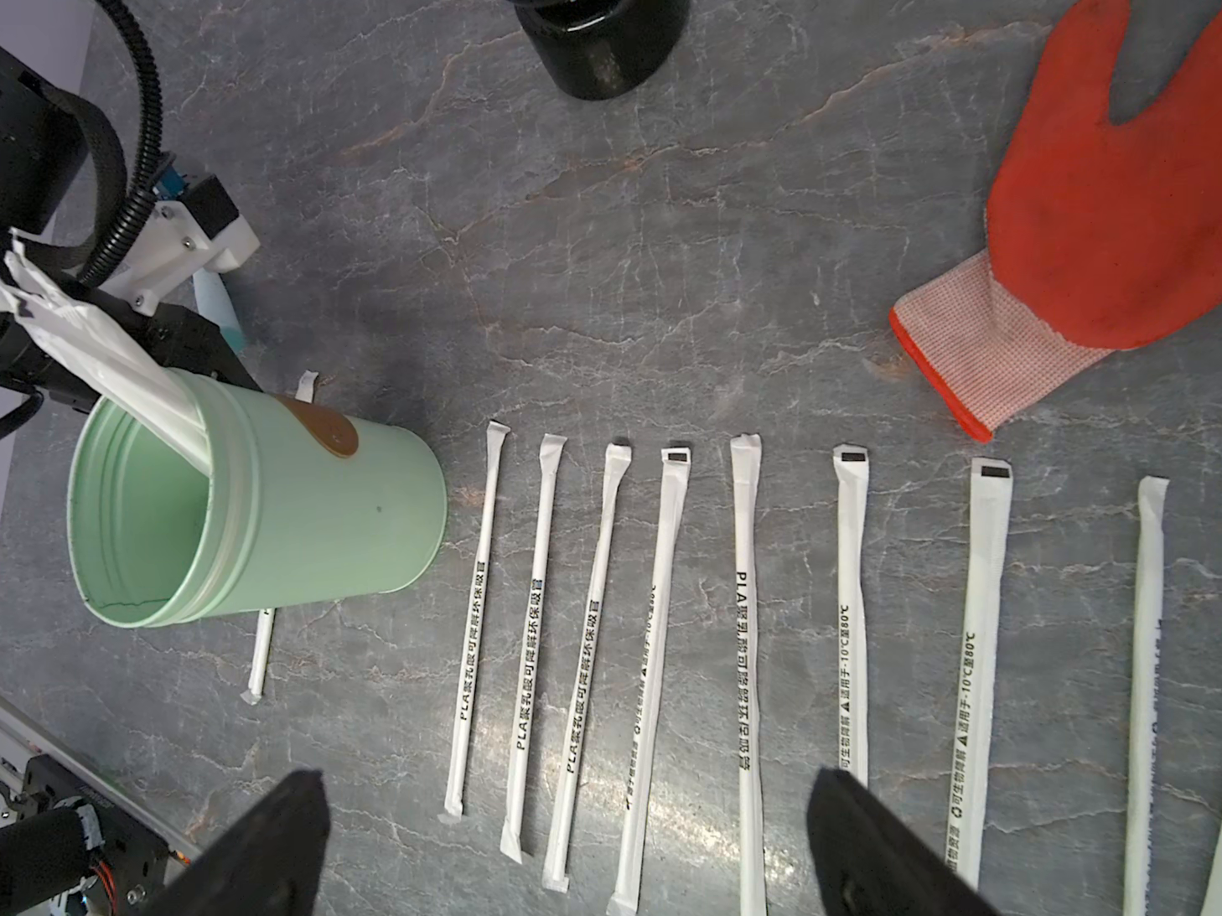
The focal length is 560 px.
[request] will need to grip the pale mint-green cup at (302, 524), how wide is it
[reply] 9.7 cm wide.
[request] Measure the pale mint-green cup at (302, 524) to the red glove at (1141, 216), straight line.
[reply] Approximately 37.2 cm.
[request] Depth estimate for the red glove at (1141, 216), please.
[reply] Its depth is about 22.3 cm.
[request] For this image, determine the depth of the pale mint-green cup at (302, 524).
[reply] About 26.3 cm.
